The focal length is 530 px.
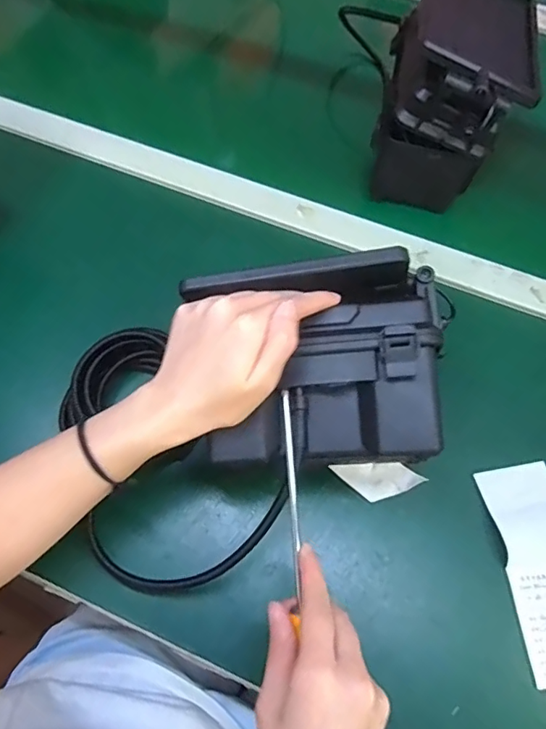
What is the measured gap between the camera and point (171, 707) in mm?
456

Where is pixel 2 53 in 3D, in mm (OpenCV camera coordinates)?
(-432, -493, 846)

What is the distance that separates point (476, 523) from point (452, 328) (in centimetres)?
18.7

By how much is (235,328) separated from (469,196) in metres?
0.554

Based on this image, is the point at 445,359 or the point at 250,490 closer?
the point at 250,490

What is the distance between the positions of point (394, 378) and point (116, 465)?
198 mm

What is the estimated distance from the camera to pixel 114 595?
1.339ft

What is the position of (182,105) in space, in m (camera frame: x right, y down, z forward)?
(-0.163, -0.457, 0.948)

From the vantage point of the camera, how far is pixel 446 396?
492mm

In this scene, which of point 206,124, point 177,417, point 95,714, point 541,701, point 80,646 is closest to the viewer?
point 177,417

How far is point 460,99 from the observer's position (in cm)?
45.6

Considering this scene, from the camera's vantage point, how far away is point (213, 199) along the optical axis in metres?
0.563

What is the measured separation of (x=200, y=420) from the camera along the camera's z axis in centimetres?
34.8

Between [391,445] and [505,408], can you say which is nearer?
[391,445]

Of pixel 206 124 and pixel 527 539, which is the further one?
pixel 206 124

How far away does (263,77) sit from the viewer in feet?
3.000

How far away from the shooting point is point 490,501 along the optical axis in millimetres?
439

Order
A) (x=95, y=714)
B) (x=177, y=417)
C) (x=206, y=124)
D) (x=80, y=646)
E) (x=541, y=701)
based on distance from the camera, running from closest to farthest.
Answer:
(x=177, y=417) < (x=541, y=701) < (x=95, y=714) < (x=80, y=646) < (x=206, y=124)

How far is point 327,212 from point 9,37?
65.6 centimetres

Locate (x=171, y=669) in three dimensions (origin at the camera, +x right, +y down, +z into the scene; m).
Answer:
(-0.100, 0.298, 0.503)

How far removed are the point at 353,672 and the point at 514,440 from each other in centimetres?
27.0

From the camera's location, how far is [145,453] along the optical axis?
0.361 m

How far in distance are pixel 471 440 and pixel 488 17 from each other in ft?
1.307
